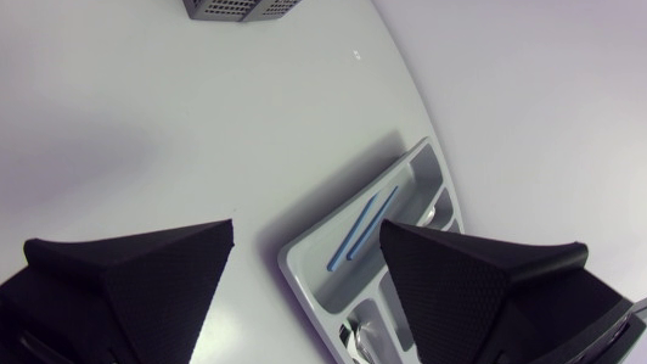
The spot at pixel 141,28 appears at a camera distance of 18.3 cm.
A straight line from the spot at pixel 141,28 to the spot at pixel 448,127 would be 70.4 cm long.
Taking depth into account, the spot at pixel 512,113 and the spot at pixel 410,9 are 38.3 cm apart.
